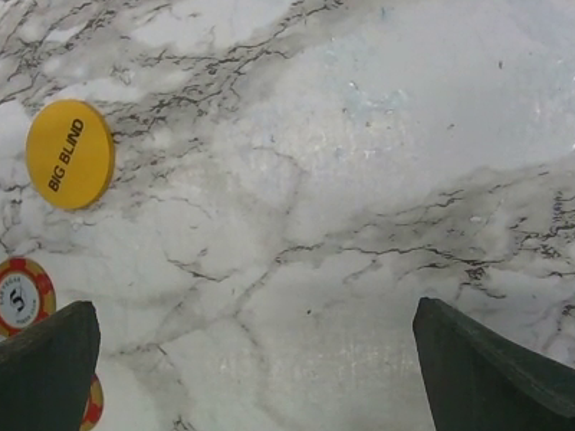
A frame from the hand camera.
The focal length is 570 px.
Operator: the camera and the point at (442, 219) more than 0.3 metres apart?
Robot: No.
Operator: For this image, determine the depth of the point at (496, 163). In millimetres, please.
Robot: Roughly 184 millimetres.
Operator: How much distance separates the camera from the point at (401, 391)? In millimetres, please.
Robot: Roughly 200 millimetres.
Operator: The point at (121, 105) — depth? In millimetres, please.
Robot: Roughly 238 millimetres.
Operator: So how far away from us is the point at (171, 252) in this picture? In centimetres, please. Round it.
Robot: Roughly 23 centimetres.
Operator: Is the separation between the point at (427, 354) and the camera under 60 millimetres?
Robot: No.
